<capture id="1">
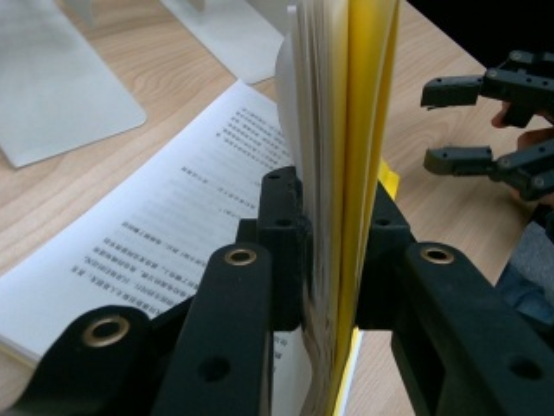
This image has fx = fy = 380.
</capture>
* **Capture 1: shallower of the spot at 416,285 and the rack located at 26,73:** the spot at 416,285
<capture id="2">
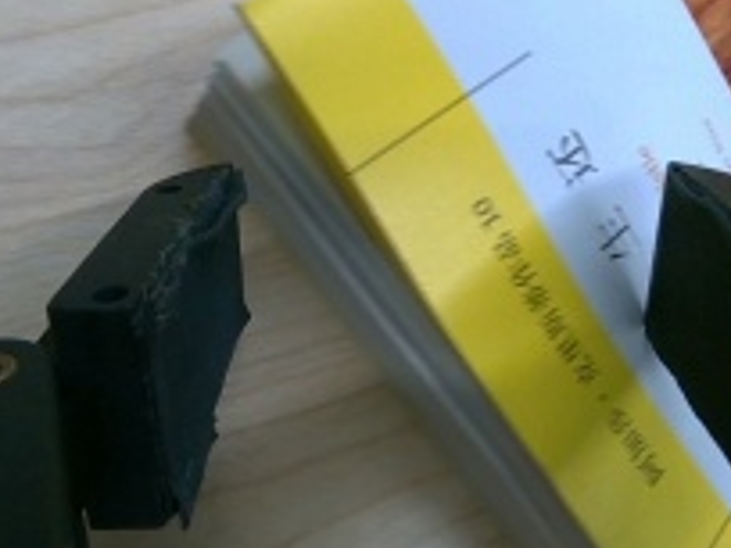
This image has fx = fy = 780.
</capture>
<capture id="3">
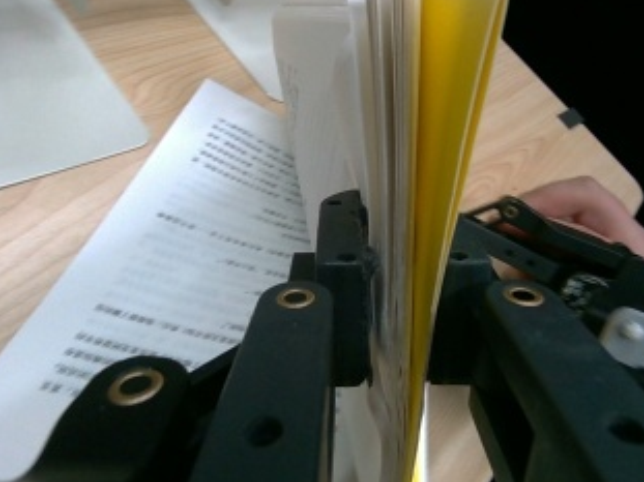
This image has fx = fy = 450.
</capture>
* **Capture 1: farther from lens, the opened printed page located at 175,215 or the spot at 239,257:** the opened printed page located at 175,215
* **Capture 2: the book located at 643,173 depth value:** 106 mm
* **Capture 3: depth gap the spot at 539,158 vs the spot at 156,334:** 206 mm
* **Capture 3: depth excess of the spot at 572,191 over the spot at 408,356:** 157 mm
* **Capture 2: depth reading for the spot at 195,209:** 84 mm
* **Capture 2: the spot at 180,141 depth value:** 115 mm
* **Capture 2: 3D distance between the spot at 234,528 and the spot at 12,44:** 74 mm
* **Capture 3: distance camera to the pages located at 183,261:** 217 mm
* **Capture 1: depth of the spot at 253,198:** 248 mm
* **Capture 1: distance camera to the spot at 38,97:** 233 mm
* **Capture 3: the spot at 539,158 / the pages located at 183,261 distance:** 337 mm
